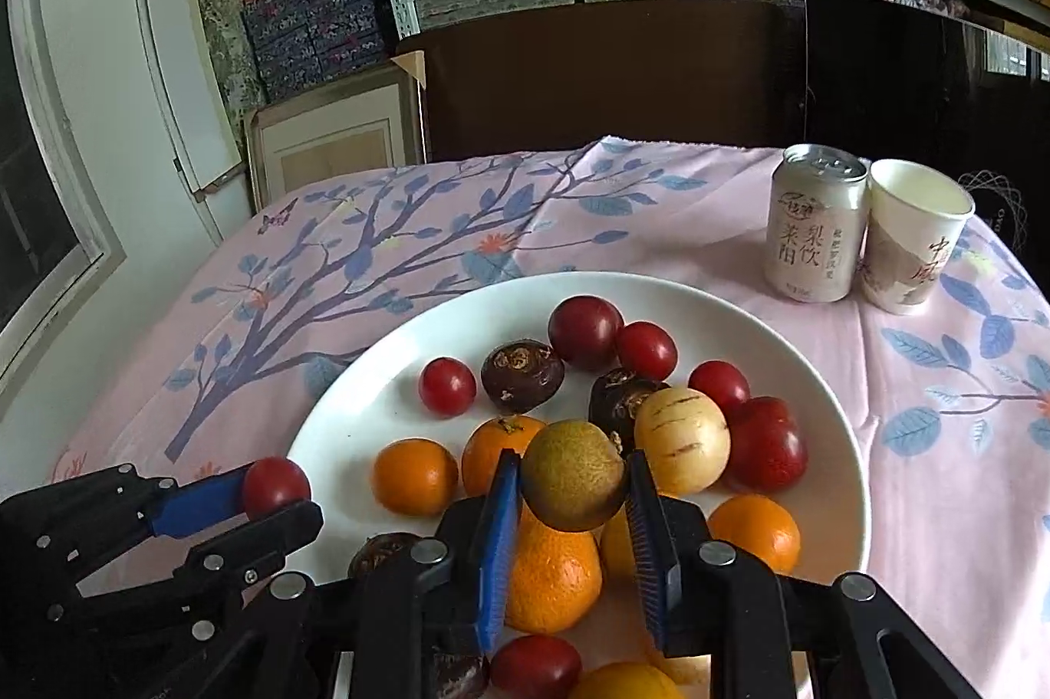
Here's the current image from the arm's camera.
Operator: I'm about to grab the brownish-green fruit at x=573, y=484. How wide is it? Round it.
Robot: 1 inch
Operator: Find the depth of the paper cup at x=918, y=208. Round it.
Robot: 8 inches
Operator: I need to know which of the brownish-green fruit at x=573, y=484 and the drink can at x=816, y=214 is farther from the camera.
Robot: the drink can
